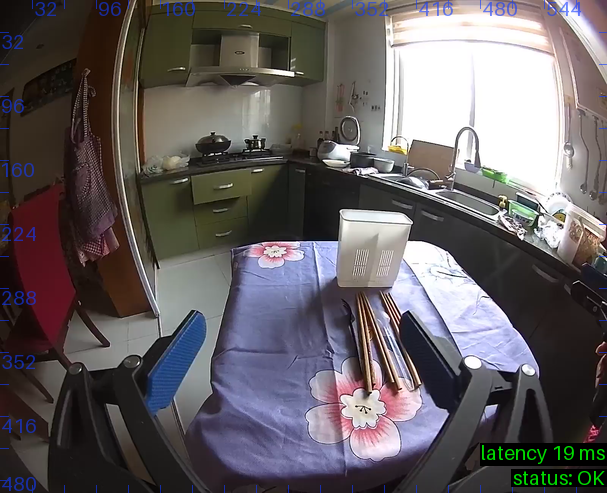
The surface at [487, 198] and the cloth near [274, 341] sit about 1516 millimeters from each other.
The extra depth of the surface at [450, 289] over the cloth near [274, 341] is 123 millimeters.
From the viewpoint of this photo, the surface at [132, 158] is 1323 millimeters away.
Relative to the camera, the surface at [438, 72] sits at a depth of 1190 millimeters.
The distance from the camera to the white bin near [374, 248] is 460 millimeters.
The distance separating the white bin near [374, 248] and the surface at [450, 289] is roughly 254 millimeters.
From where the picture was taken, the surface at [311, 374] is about 315 millimeters away.
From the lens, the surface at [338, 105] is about 2018 millimeters away.
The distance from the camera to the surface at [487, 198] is 1109 millimeters.
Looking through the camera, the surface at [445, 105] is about 1278 millimeters away.
